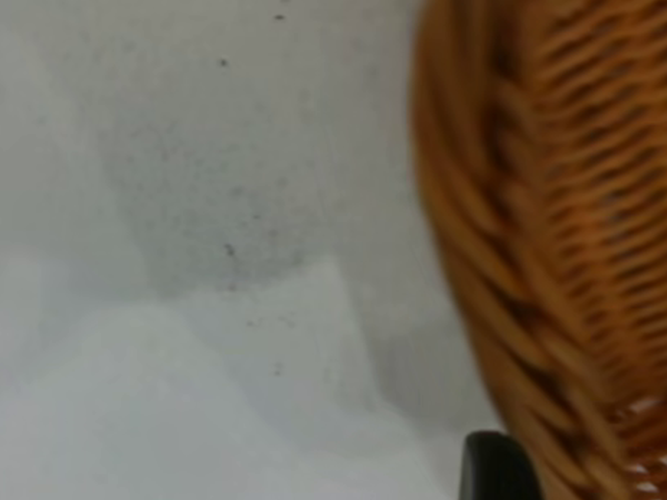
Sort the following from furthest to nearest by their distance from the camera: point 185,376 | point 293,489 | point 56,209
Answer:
point 293,489, point 185,376, point 56,209

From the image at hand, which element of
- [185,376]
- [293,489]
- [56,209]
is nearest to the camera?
[56,209]

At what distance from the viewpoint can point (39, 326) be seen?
0.660ft

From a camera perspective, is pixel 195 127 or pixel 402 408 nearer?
pixel 195 127

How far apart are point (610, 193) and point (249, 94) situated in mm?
90

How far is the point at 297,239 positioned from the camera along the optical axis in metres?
0.212

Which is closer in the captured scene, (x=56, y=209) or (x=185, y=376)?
(x=56, y=209)

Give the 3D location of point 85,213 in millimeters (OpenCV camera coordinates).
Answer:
(-55, -8, 195)

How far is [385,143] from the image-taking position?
20.9 cm

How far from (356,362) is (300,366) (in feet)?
0.050

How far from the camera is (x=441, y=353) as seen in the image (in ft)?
0.772

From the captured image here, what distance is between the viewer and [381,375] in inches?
9.15

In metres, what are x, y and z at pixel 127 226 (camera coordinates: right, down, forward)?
(-0.046, -0.005, 0.199)

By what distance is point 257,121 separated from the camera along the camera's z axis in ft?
0.652

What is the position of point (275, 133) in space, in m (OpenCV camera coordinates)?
(-0.013, -0.026, 0.201)

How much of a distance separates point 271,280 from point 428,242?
0.134 feet

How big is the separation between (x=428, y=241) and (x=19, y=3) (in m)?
0.107

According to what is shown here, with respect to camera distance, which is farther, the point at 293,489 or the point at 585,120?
the point at 293,489

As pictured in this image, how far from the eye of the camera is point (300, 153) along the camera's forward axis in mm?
204

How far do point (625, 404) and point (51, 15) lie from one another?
0.175 metres

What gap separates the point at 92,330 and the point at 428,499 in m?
0.110

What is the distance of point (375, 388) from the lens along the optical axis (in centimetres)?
23.3

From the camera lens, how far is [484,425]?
0.812 ft
